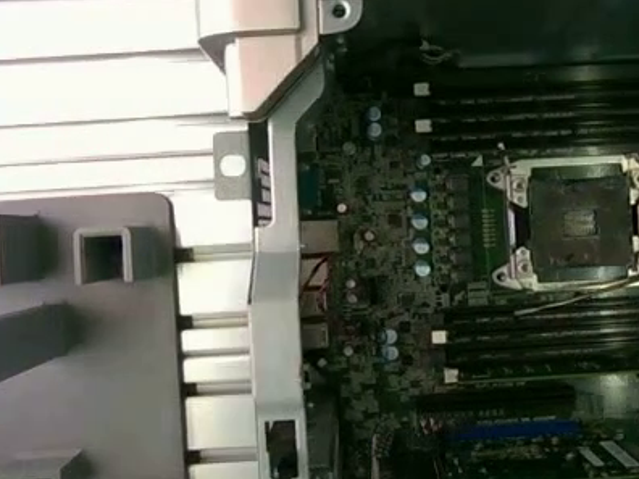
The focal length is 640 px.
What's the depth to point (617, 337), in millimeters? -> 352 millimeters or so.
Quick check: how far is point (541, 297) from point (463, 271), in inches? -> Around 2 inches, point to point.
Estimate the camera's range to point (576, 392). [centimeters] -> Depth: 36 centimeters.
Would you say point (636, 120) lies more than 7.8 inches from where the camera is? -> yes
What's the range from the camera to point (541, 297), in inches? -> 14 inches, roughly.
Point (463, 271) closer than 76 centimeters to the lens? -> yes
